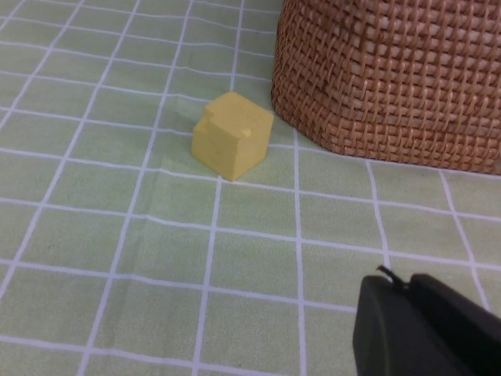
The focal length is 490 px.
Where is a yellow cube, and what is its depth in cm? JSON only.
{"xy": [231, 135], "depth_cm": 28.5}
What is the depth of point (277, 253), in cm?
26.9
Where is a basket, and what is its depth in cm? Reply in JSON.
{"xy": [418, 71], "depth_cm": 28.3}
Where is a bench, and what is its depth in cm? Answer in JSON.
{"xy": [75, 228], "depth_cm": 26.9}
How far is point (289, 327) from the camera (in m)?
0.237
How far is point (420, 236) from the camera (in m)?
0.289
